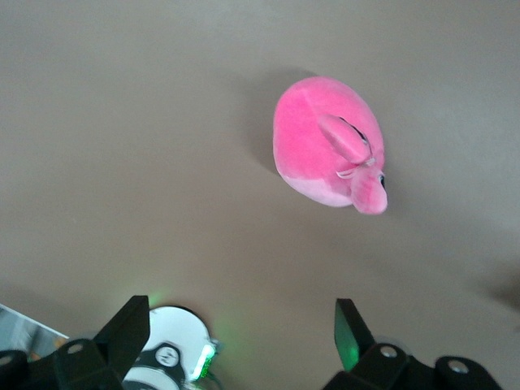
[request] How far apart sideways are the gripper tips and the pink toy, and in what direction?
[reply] Looks like 0.081 metres to the right.
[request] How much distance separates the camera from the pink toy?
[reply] I'd say 0.341 metres.
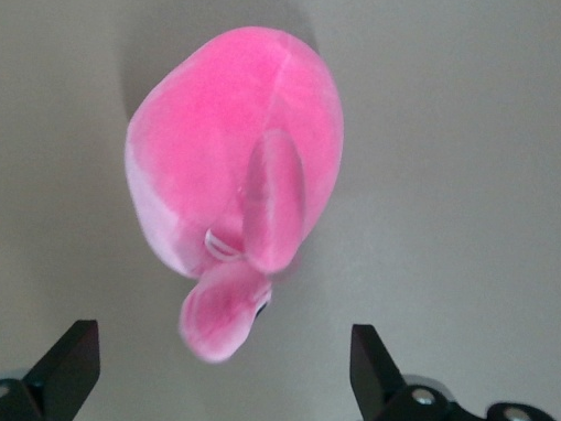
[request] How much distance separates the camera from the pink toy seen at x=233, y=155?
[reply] I'd say 0.213 metres.
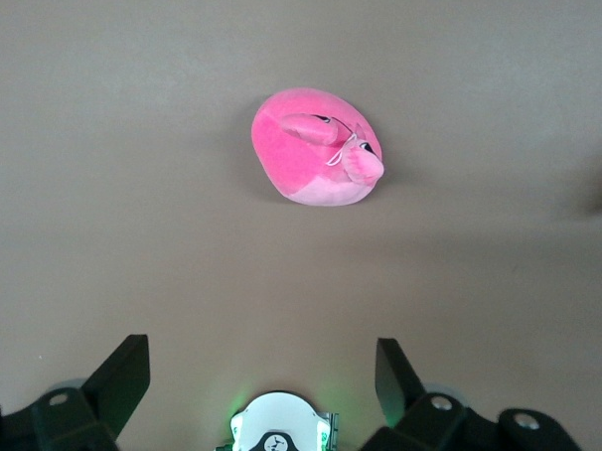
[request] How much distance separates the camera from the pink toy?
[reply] I'd say 0.438 metres.
